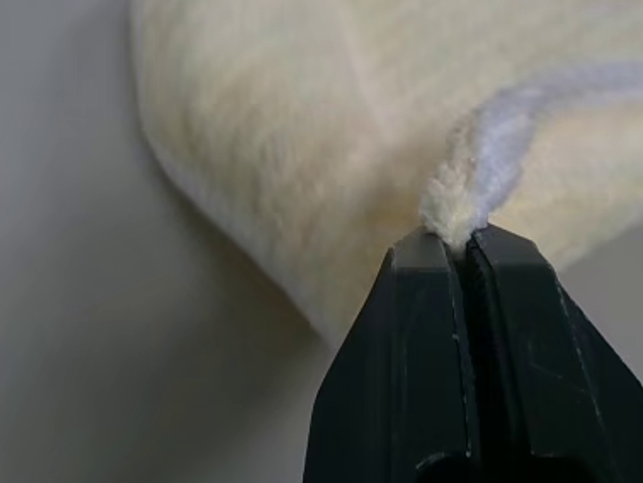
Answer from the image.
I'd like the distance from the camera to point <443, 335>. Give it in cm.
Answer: Roughly 6.9 centimeters.
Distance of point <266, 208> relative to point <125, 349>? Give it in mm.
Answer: Roughly 53 millimeters.
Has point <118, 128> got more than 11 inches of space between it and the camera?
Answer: Nope.
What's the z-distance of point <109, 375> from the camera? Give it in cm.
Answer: Roughly 16.9 centimeters.
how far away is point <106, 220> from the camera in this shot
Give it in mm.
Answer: Roughly 192 millimeters.
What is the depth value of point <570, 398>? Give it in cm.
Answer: Roughly 6.3 centimeters.
